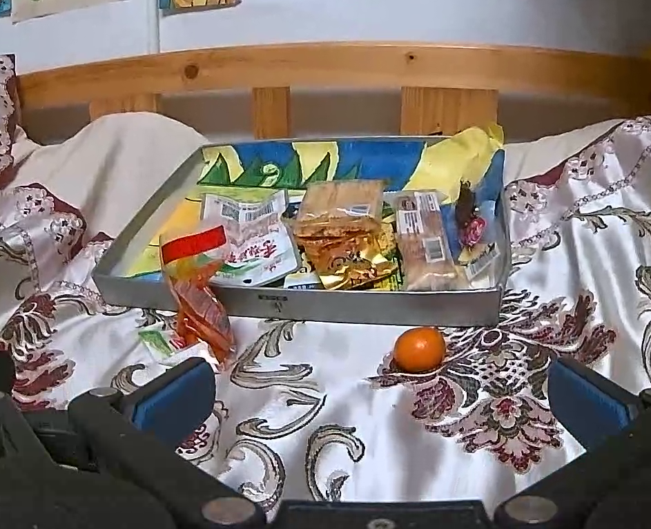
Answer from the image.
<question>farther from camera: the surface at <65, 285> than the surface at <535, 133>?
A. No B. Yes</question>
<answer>A.</answer>
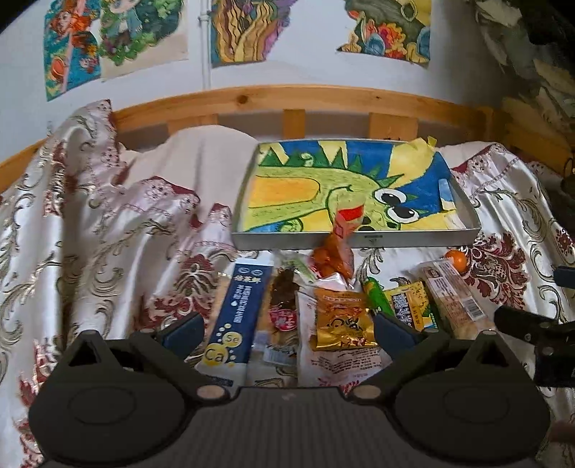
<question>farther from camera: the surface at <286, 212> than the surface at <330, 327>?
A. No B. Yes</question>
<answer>B.</answer>
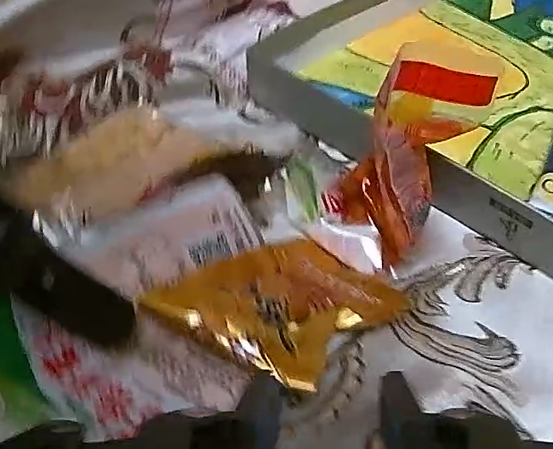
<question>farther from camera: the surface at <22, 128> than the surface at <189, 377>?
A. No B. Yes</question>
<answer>B.</answer>
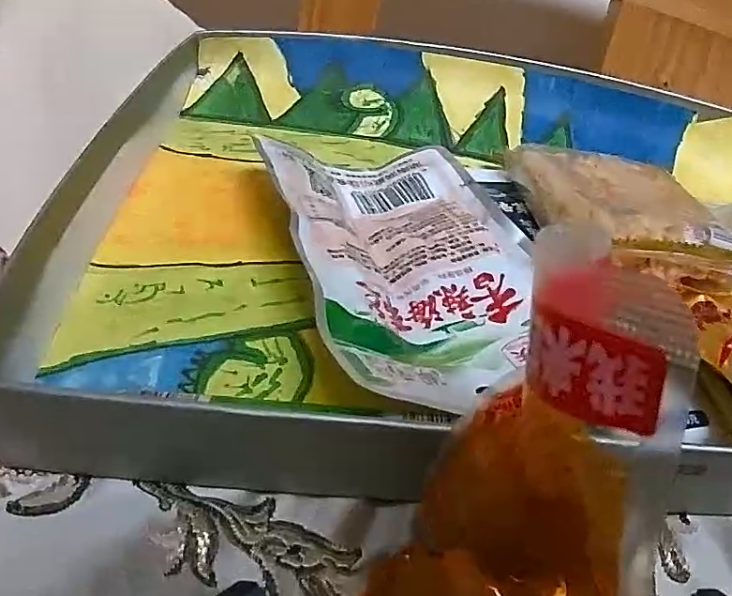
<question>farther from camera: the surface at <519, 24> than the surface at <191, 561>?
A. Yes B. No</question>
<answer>A.</answer>
